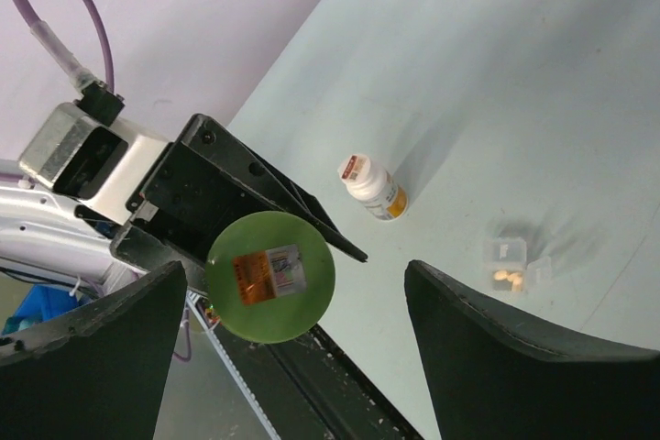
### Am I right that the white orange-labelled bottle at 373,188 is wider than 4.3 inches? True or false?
False.

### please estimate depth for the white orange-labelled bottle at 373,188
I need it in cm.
Somewhere near 45 centimeters.

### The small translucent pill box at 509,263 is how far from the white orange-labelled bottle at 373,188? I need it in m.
Best guess: 0.16 meters.

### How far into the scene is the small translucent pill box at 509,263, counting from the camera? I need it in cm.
About 40 centimeters from the camera.

